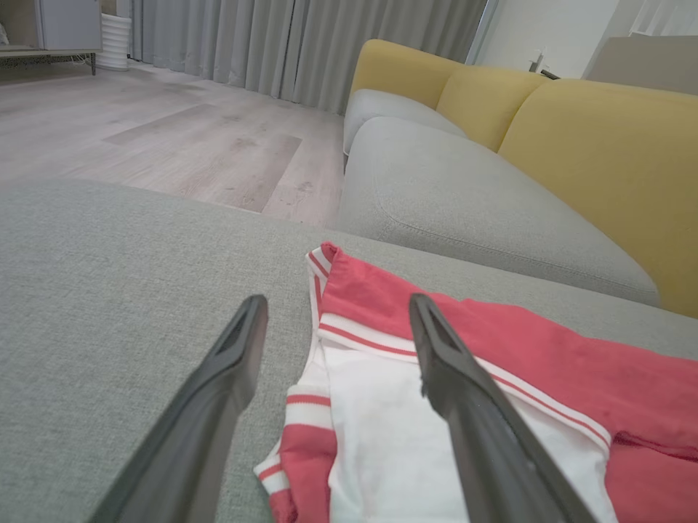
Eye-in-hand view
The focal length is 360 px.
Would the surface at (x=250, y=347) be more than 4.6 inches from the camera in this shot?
No.
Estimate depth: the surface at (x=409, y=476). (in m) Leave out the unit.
0.143
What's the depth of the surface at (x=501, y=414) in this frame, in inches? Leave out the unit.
2.6
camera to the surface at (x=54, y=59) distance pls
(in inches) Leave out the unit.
91.5
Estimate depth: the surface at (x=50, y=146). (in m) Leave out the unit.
1.208
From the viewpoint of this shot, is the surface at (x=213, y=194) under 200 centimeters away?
Yes.
